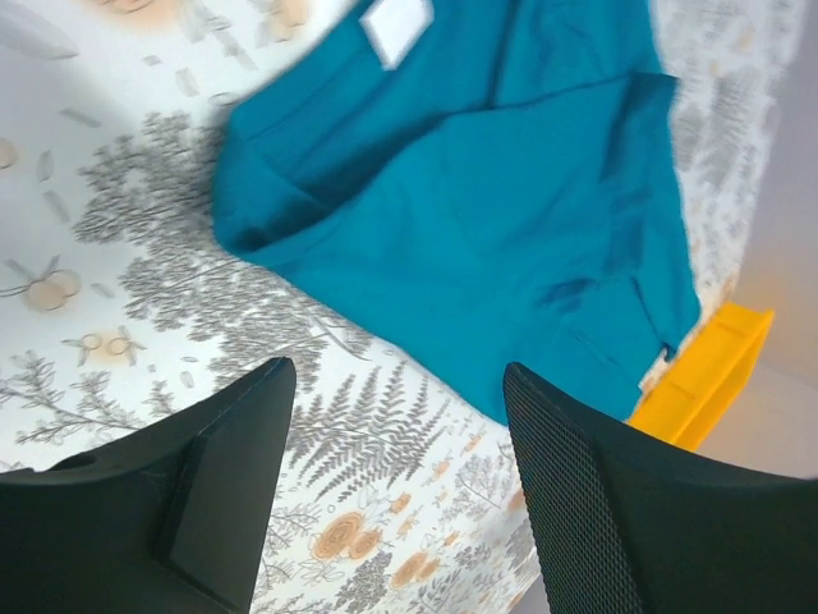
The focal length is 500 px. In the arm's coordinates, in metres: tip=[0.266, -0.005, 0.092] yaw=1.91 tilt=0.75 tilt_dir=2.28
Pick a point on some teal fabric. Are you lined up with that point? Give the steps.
Teal fabric: at (473, 198)
Going straight down, the gripper lands at: (271, 273)
Offset right in the picture ≈ 0.114 m
Offset up in the picture ≈ 0.000 m
Picture right, in the arm's axes = (cos(yaw), sin(yaw)) = (cos(1.91), sin(1.91)) = (-0.333, 0.943)
Picture up, in the arm's axes = (-sin(yaw), cos(yaw)) = (-0.943, -0.333)
Move = offset right × picture right + offset up × picture up = 0.114 × (-0.333, 0.943) + 0.000 × (-0.943, -0.333) = (-0.038, 0.108) m
New position = tip + move = (0.266, -0.005) + (-0.038, 0.108) = (0.228, 0.103) m
Length of the move = √((-0.038)² + 0.108²) = 0.114 m
Lined up (within 0.02 m)? 0.114 ≥ 0.02, so no
